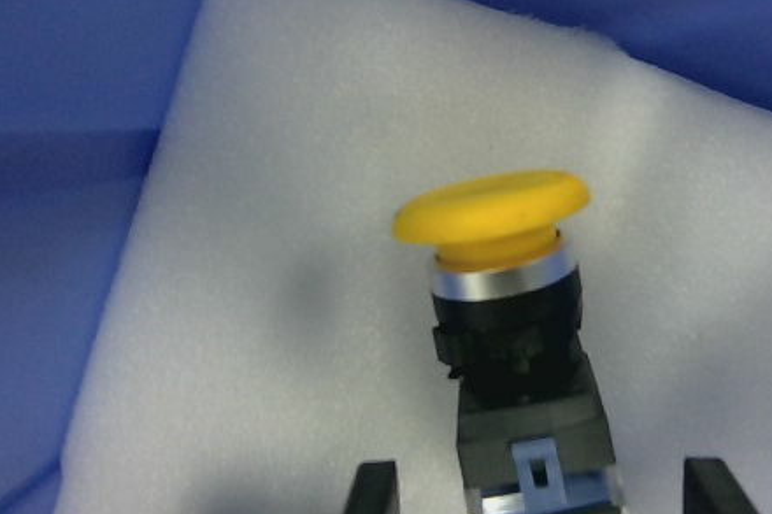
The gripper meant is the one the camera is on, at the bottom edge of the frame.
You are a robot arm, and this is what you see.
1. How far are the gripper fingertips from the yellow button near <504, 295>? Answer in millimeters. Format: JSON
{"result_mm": 43}
